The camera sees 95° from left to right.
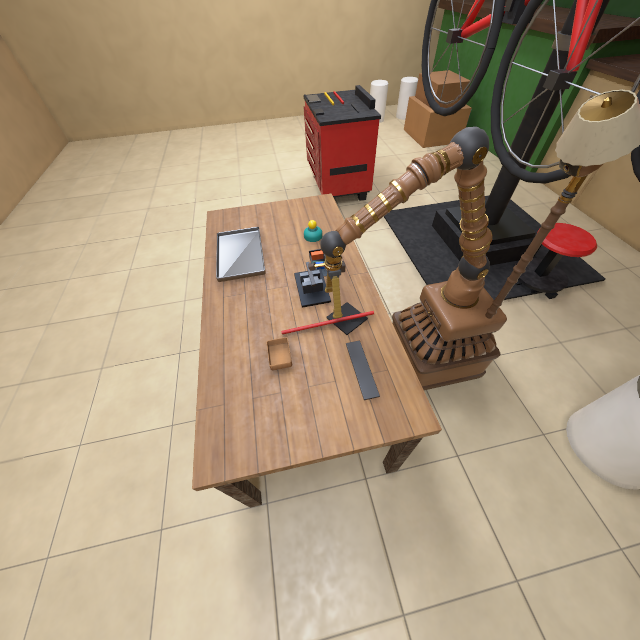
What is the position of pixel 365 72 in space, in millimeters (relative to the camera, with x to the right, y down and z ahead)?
(849, -4617, 5474)

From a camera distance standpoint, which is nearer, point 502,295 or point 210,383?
point 210,383

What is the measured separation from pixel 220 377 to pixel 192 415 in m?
0.970

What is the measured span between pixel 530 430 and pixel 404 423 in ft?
4.371

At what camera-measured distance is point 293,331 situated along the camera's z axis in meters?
1.439

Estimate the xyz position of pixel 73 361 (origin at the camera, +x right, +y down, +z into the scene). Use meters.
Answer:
(-1.999, 0.337, 2.380)

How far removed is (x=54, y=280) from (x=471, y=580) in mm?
4168

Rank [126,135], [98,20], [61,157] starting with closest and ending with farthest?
1. [98,20]
2. [61,157]
3. [126,135]

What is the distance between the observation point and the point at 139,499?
5.751ft

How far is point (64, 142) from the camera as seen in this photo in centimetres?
521.5

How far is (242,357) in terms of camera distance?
137.3 cm

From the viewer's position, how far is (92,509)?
172.9 cm

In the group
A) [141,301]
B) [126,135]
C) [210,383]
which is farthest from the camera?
[126,135]

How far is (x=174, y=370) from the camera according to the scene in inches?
90.35

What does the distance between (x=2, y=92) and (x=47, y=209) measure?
190.5cm

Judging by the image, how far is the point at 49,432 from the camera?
2024 millimetres

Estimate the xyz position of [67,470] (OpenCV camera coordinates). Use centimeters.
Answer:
(-160.7, 95.8, 186.7)

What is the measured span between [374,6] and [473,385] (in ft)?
20.493

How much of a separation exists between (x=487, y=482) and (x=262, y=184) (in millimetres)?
4122

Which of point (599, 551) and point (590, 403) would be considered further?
point (590, 403)

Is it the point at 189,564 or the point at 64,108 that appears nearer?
the point at 189,564

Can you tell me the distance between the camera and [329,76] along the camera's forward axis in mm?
5407

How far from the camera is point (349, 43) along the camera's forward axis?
5.113 metres
